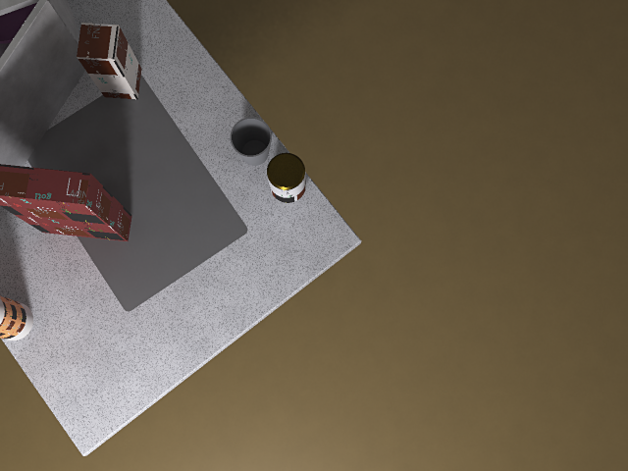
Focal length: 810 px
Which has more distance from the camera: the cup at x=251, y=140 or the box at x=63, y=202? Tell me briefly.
the cup
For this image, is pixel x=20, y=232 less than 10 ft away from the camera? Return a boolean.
True
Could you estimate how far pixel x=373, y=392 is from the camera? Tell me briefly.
Somewhere near 7.5 ft.
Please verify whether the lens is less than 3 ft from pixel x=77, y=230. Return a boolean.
False
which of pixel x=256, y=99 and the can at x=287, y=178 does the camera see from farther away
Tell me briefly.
Pixel x=256, y=99 is more distant.
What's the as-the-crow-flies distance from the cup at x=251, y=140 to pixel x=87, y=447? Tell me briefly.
I'd say 2.2 ft.
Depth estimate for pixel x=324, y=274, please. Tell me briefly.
About 7.7 ft from the camera.
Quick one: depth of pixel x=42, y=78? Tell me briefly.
Approximately 5.1 ft.
